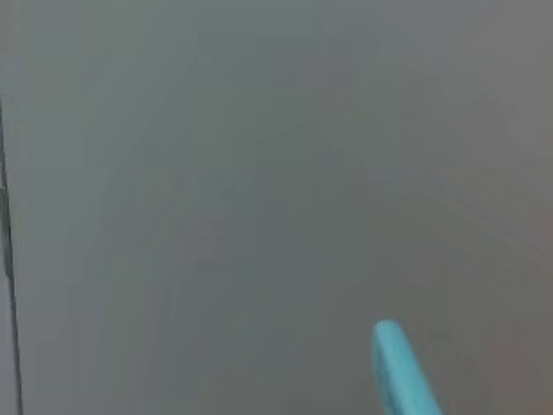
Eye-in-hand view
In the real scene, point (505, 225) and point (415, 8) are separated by 10.1 cm, point to point.
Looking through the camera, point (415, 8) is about 47.4 cm away.
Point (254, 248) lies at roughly 51.4 cm from the camera.
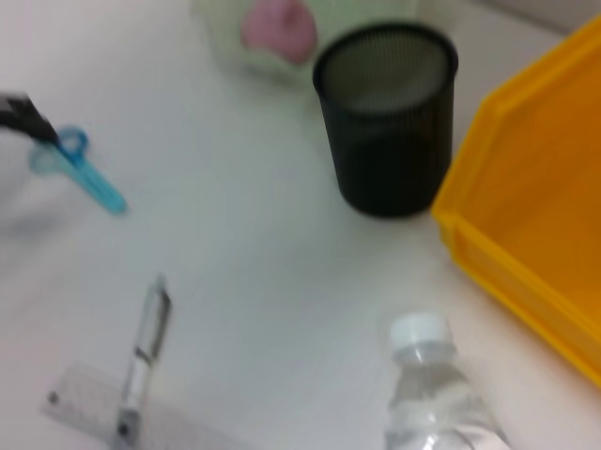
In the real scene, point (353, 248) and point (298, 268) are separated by 3.9 cm, point to point.
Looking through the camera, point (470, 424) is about 24.5 cm away.
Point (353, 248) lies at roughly 38.0 cm from the camera.
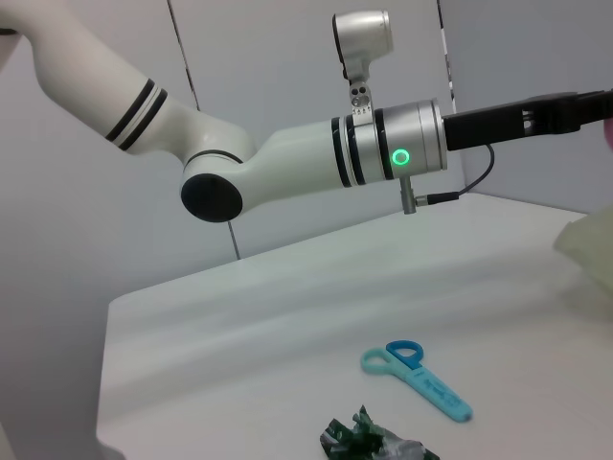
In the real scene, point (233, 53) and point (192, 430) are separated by 57.6 cm, point to point.
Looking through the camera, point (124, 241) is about 85.7 cm away.
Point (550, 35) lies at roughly 71.2 cm from the camera.
